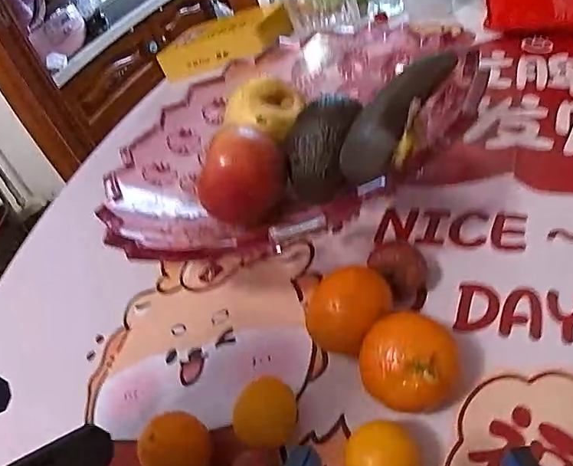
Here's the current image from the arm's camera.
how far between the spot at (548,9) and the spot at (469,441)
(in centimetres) 43.5 centimetres
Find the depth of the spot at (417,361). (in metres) 0.179 metres
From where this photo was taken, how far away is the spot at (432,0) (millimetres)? 515 millimetres
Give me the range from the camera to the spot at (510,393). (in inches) 7.3 inches
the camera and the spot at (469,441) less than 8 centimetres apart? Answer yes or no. No
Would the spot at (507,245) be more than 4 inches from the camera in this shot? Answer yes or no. Yes
